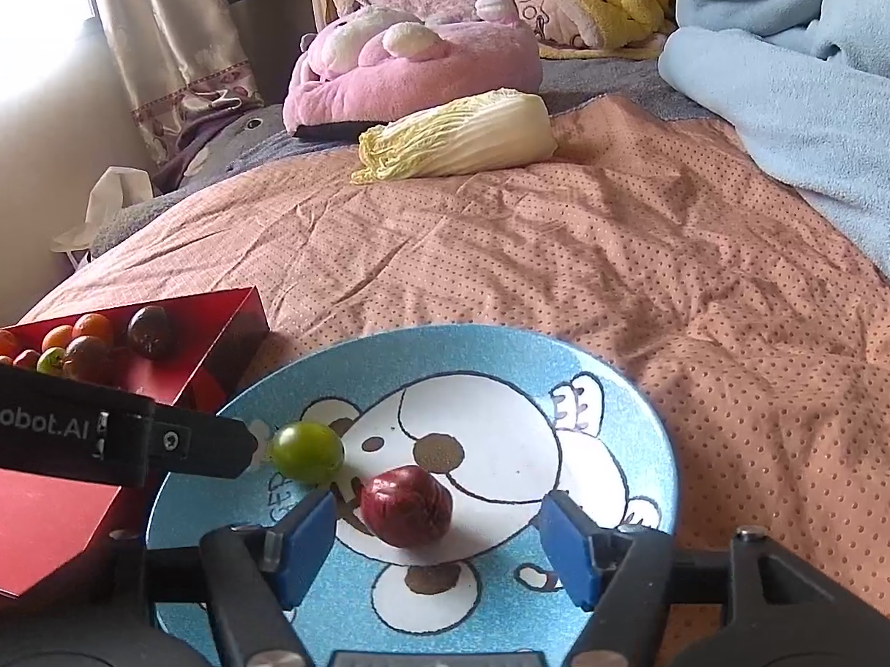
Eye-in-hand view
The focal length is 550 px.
The width of the red fruit is 3.4 cm.
